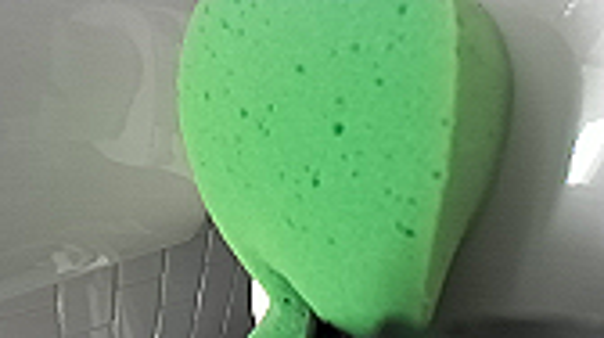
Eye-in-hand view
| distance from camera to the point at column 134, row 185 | 28.2 cm |
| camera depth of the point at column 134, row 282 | 55.2 cm |
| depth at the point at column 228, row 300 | 71.5 cm |
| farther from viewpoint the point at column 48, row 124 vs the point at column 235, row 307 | The point at column 235, row 307 |
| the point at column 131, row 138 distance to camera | 26.4 cm |
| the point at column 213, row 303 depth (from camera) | 69.2 cm |
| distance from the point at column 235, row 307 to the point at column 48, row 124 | 62.6 cm |
